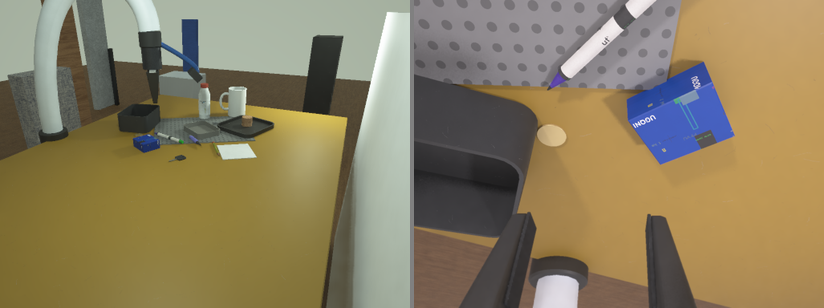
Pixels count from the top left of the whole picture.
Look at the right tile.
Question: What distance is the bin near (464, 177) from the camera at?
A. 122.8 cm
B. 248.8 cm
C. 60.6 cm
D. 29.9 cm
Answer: D

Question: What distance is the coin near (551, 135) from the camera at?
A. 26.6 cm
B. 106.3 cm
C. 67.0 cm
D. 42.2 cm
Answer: A

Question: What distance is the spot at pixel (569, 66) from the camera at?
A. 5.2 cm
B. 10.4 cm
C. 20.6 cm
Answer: C

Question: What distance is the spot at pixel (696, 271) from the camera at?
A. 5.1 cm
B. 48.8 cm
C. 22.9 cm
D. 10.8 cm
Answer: B

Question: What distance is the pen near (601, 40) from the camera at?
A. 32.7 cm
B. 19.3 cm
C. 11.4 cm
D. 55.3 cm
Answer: B

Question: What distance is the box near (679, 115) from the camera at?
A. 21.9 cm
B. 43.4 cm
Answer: A

